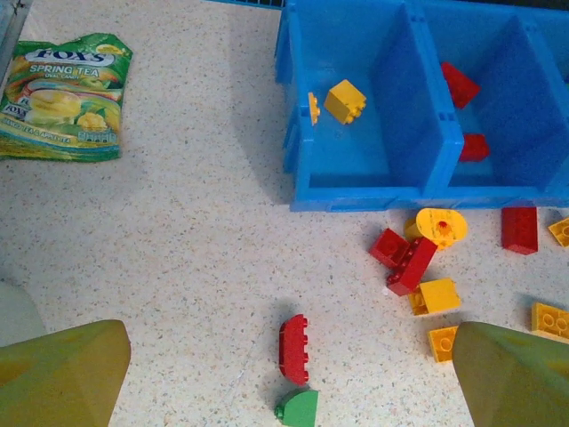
Which horizontal direction in the camera image points from the yellow block at (344,102) toward the green packet at (62,100): right or left? -> Left
A bar sliding in from the right side of the image would reach which one last, the yellow block at (344,102) or the red lego at (518,220)? -> The yellow block
Which direction should a lid resting on the green packet at (62,100) be shifted in the image to cover the red lego at (518,220) instead, left or right? -> Right
